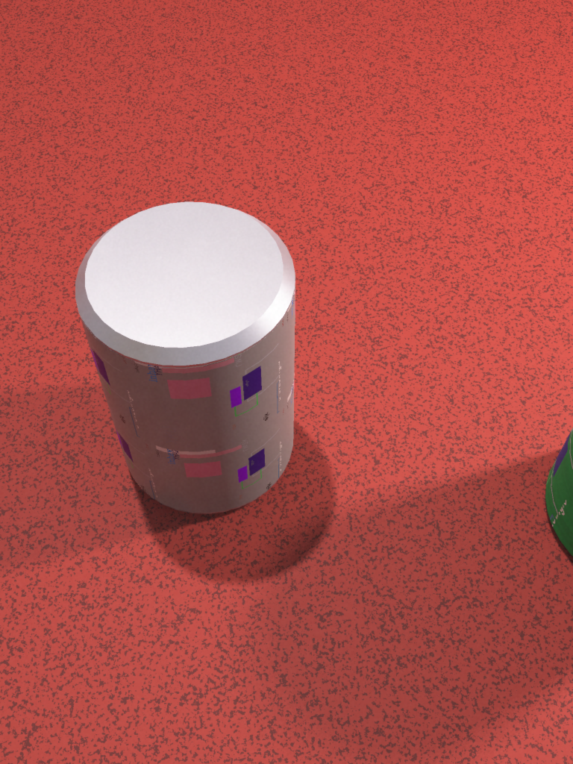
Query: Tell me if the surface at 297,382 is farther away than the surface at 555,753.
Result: yes
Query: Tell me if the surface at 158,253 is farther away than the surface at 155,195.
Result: no
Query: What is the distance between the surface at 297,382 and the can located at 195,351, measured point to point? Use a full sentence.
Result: In the real scene, the surface at 297,382 and the can located at 195,351 are separated by 5.2 in, point to point.
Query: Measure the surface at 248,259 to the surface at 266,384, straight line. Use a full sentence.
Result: The direct distance between the surface at 248,259 and the surface at 266,384 works out to 1.7 in.
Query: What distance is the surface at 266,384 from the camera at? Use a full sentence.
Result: Measured from the camera, the surface at 266,384 is 11.3 in away.
